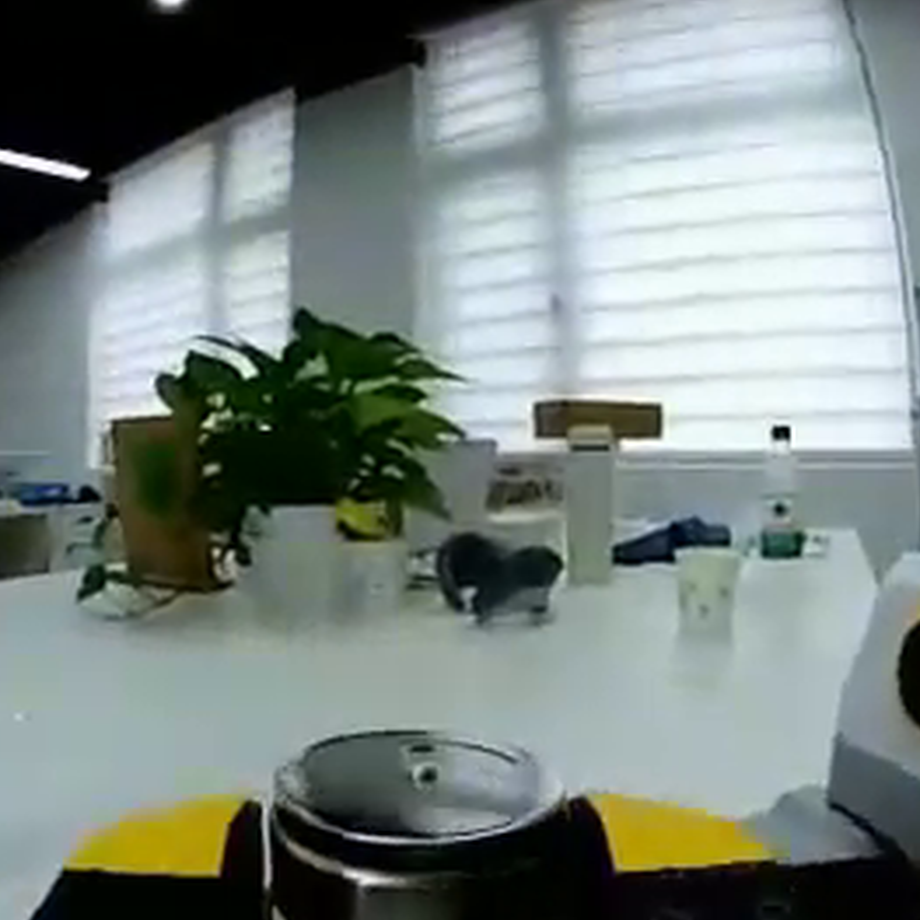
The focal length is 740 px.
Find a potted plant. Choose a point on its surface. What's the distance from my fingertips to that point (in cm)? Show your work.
Where the fingertips would meet: at (408, 763), depth ≈ 12.4 cm
Potted plant: at (316, 425), depth ≈ 82.3 cm
Ahead = object depth − fingertip depth = 82.3 − 12.4 = 69.9 cm
Right of the fingertips ≈ -11.7 cm
Down from the fingertips ≈ -11.1 cm
Distance = √(ahead² + right² + down²) = √(69.9² + (-11.7)² + (-11.1)²) = 71.7 cm
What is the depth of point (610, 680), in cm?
57.4
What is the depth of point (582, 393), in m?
2.40
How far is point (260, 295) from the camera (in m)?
3.19
